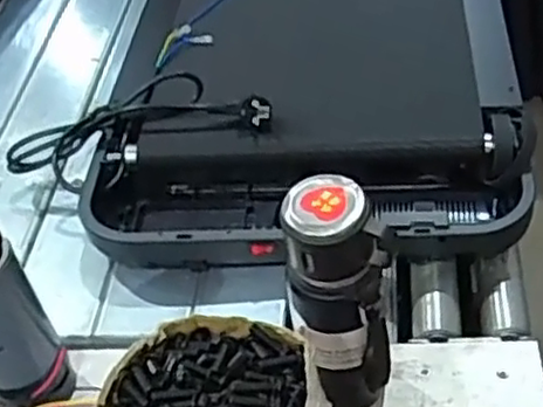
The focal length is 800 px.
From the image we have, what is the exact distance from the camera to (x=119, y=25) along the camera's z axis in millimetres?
1359

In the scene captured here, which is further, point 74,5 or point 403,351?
point 74,5

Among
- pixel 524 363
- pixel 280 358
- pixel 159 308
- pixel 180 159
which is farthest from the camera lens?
pixel 180 159

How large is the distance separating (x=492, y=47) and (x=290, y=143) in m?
0.45

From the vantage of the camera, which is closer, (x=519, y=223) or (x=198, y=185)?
(x=519, y=223)

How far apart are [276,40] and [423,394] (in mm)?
720

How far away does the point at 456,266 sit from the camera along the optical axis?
0.84 metres

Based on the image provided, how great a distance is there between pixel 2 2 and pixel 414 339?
89.2 centimetres

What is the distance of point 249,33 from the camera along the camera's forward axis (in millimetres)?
1283

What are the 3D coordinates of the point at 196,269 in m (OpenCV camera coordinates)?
(-0.077, 0.069, 0.850)

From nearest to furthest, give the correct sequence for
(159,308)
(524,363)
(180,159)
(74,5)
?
(524,363) < (159,308) < (180,159) < (74,5)

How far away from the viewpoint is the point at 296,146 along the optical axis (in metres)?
0.89

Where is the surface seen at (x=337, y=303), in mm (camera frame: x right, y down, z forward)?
(50, 76, 606)

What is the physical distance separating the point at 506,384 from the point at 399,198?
0.829ft

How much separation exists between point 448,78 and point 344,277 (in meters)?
0.80

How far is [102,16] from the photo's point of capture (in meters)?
1.34

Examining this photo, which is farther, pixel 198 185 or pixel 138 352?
pixel 198 185

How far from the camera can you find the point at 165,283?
2.777 feet

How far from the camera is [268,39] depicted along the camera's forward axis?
128.2cm

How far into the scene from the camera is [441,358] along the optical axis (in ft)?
2.45

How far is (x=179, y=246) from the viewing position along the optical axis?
0.83 m

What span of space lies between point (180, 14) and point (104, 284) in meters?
0.63

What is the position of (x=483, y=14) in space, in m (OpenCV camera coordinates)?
(0.307, -0.274, 1.147)
